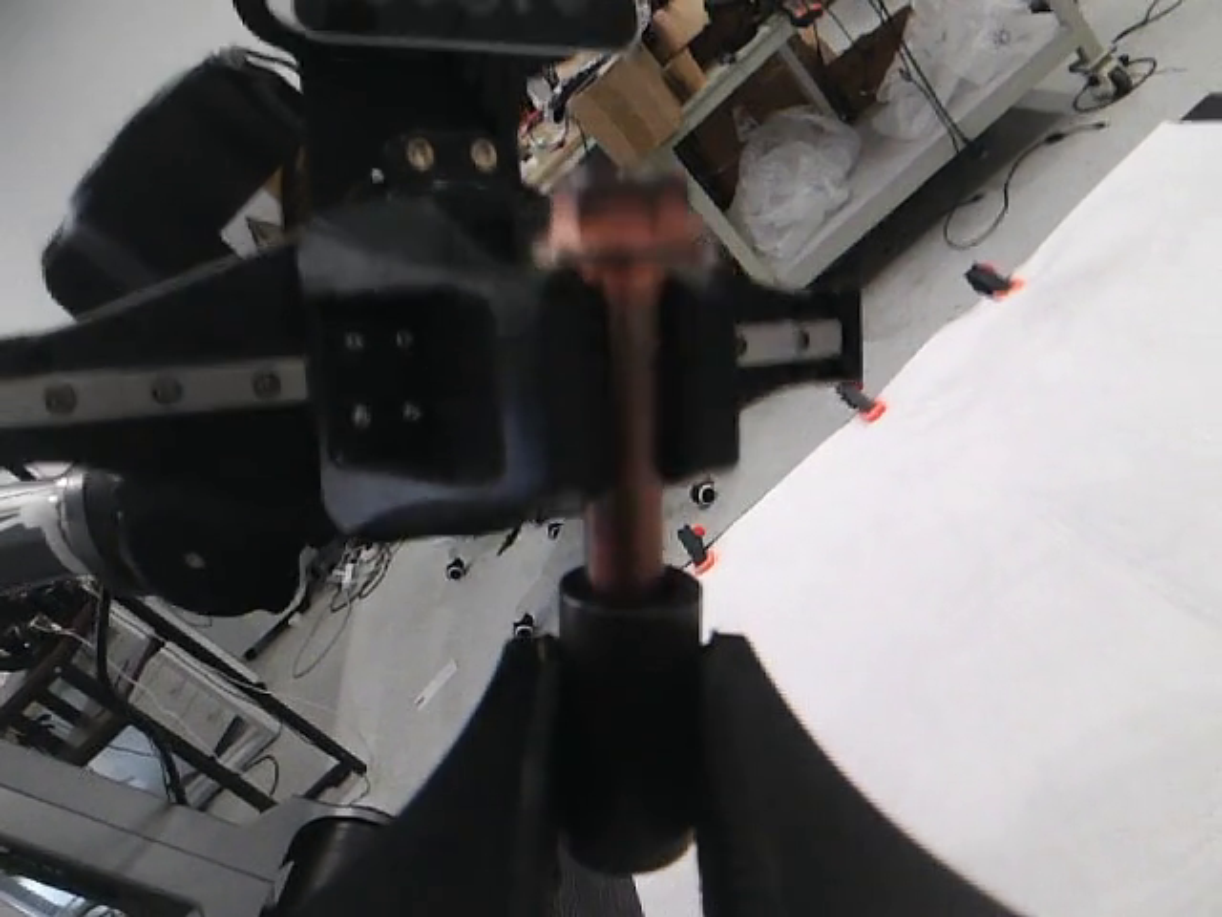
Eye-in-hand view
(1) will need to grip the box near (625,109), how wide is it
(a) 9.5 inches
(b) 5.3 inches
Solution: (a) 9.5 inches
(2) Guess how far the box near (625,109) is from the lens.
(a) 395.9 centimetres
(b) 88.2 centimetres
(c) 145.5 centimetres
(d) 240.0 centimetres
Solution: (d) 240.0 centimetres
